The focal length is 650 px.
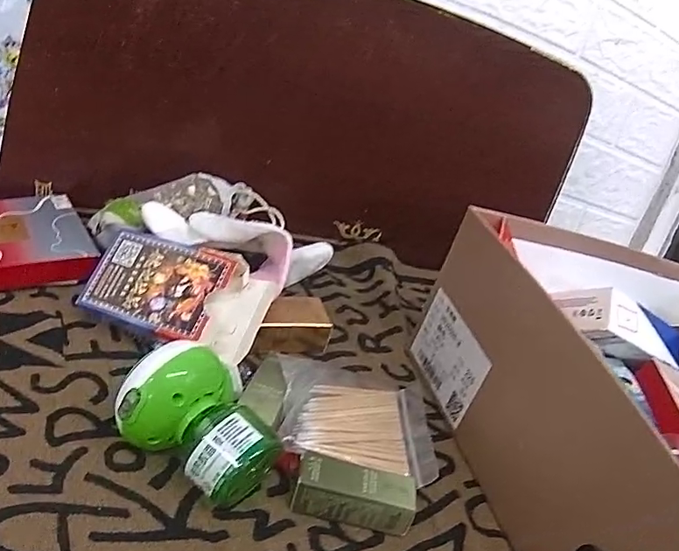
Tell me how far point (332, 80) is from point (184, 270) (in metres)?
0.221

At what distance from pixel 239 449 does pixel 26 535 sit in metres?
0.105

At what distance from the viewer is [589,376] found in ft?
0.992

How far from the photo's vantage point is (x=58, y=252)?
1.335 feet

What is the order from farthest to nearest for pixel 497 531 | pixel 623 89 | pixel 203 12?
pixel 623 89 → pixel 203 12 → pixel 497 531

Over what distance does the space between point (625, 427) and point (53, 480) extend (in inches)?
10.66

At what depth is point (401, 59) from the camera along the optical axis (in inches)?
20.54

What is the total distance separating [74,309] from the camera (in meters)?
0.398

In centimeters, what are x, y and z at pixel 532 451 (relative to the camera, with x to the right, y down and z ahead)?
(10.6, 9.1, 33.2)

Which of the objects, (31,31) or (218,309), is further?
(31,31)

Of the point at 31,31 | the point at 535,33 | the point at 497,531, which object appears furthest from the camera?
the point at 535,33

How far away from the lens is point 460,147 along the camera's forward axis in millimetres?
578

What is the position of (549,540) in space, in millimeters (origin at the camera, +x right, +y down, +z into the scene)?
(113, 132, 307)

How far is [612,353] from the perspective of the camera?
17.89 inches

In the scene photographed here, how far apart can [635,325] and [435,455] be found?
0.591 feet

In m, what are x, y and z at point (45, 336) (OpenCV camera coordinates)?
(-0.178, 0.032, 0.366)

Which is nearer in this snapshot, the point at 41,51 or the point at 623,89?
the point at 41,51

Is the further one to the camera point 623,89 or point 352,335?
point 623,89

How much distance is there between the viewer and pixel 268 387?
0.355 metres

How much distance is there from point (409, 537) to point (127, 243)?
246mm

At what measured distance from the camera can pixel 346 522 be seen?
0.315m

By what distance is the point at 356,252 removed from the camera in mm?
568

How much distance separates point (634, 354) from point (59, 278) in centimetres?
41.1
